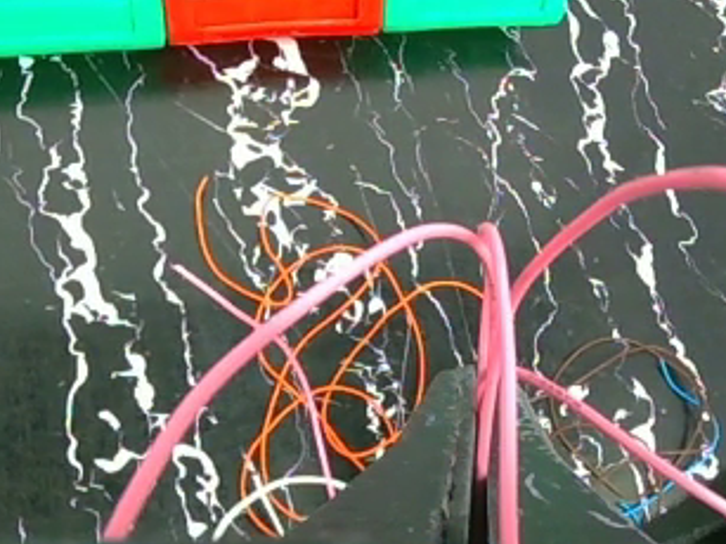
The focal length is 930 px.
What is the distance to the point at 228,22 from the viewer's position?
1.704 ft

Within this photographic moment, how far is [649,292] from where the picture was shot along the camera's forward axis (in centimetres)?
55.1

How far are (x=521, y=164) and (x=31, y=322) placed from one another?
11.31 inches

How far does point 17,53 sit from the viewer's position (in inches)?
19.55

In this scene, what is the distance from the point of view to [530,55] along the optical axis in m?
0.596

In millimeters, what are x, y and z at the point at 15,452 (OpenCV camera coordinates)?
(-159, 84, 453)

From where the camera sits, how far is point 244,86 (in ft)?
1.787

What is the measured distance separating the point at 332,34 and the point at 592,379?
0.259 meters

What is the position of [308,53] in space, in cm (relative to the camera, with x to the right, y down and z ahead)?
(-3.1, -13.0, 56.2)

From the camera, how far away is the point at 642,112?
1.964ft

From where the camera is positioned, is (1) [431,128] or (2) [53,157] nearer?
(2) [53,157]

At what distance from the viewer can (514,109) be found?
0.578m

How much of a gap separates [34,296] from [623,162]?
353 millimetres

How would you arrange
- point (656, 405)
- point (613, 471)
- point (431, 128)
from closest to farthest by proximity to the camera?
point (613, 471) < point (656, 405) < point (431, 128)

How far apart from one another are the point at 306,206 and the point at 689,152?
26.2cm

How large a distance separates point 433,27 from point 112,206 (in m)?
0.211

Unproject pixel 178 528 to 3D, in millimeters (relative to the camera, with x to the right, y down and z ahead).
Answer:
(-86, 122, 453)

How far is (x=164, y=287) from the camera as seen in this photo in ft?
1.621

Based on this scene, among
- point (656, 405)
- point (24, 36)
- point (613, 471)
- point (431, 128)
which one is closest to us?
point (613, 471)

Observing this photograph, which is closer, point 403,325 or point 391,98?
point 403,325

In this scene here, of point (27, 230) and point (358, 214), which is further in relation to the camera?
point (358, 214)

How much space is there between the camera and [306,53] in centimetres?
56.1

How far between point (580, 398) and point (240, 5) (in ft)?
0.944
